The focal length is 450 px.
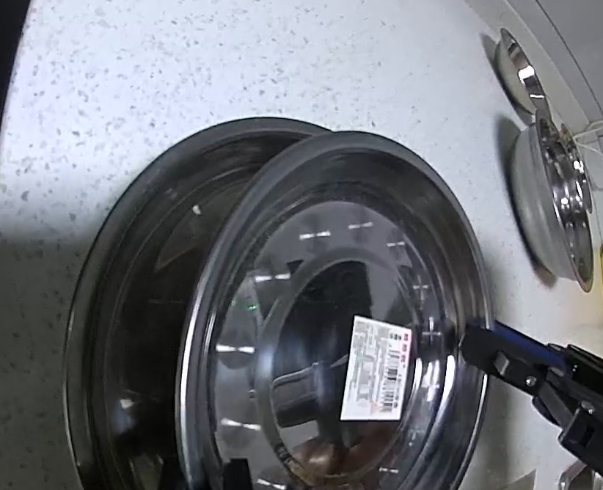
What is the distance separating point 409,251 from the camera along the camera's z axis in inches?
7.27

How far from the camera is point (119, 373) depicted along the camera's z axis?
0.11m

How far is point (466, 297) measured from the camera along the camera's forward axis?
0.658 feet

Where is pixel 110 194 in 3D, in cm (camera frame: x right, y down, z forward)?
(-6.2, -1.9, 14.1)

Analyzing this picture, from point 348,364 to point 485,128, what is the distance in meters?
0.32

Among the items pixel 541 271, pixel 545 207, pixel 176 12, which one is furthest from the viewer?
pixel 541 271

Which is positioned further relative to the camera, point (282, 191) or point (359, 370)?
point (359, 370)

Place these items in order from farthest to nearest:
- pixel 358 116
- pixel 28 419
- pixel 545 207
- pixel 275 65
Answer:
pixel 545 207, pixel 358 116, pixel 275 65, pixel 28 419

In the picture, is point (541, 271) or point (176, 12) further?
point (541, 271)

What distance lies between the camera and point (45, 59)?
136mm

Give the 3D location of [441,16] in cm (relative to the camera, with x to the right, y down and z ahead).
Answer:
(15.2, -24.0, 40.9)

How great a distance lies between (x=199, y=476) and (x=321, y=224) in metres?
0.09

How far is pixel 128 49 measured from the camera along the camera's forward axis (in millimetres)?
159

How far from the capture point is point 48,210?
0.13 meters

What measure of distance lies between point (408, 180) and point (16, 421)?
167 mm

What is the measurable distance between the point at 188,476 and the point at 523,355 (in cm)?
16.5

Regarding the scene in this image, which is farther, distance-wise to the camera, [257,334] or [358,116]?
[358,116]

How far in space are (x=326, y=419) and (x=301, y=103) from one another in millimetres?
146

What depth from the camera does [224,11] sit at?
0.20 meters

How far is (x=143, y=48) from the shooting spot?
6.47 inches

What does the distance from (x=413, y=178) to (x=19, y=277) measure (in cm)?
15.0

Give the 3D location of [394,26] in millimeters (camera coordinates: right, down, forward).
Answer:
(78, -171, 318)

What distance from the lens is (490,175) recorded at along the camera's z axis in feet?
1.19
